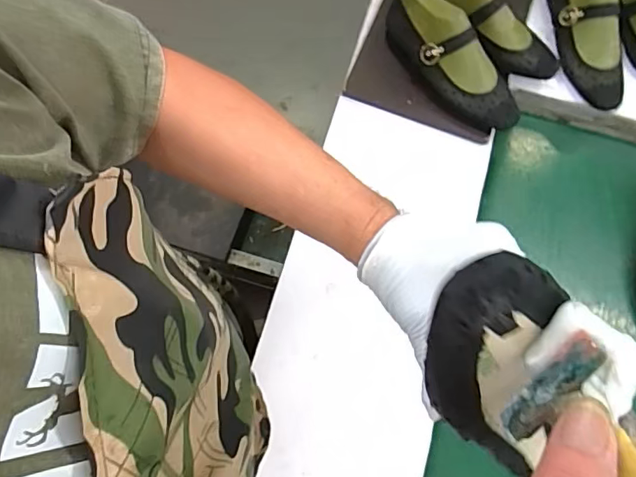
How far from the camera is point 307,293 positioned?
2.326 ft

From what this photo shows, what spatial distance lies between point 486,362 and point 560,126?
30.96 inches

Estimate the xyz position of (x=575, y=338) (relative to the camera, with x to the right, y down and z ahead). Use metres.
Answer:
(0.106, 0.041, 0.214)

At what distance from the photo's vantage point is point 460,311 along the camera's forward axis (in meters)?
0.215

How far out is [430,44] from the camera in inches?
30.42

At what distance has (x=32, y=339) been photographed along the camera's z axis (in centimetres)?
19.1

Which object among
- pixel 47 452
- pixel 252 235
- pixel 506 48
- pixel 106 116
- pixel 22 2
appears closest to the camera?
pixel 47 452

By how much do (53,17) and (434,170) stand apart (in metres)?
0.642

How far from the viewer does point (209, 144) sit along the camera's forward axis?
1.214ft

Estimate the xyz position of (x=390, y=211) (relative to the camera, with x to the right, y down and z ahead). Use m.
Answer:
(0.052, -0.019, 0.369)

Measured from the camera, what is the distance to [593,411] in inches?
7.87

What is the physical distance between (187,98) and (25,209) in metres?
0.196

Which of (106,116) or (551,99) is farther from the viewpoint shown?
(551,99)

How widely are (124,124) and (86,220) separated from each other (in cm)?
13.7

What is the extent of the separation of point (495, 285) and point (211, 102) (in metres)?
0.253

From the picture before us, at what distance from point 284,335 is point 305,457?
15.5cm

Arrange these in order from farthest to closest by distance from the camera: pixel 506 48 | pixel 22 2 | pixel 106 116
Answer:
pixel 506 48 → pixel 106 116 → pixel 22 2

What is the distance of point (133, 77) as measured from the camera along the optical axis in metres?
0.345

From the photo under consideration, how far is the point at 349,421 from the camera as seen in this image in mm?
645

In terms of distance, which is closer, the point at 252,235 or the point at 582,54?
the point at 582,54

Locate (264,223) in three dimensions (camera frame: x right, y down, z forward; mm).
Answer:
(-139, -38, 1323)

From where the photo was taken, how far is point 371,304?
2.287 feet

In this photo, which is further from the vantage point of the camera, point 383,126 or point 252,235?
point 252,235
